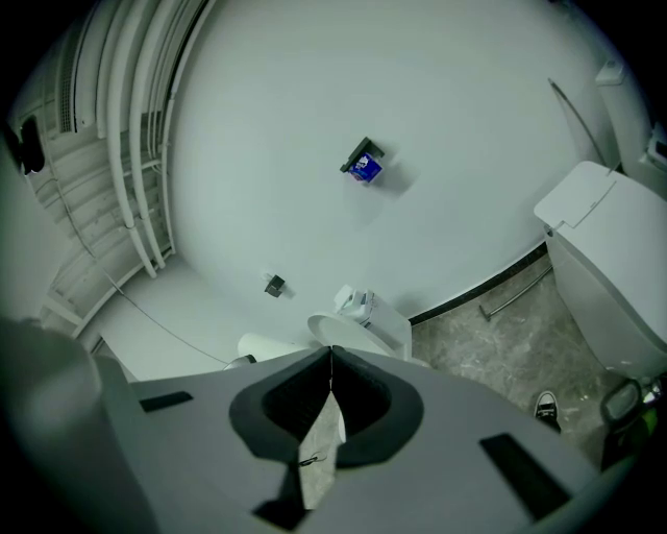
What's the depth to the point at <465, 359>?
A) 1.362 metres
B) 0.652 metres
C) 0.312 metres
B)
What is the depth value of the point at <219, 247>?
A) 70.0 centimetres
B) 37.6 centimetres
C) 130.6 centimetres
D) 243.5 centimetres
C)
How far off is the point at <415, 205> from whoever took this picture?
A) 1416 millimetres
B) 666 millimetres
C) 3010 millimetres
B)
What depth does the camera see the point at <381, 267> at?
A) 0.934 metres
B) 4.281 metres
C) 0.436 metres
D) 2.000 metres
A)
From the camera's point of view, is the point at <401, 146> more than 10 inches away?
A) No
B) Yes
B)
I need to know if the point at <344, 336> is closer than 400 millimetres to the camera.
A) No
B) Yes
A)
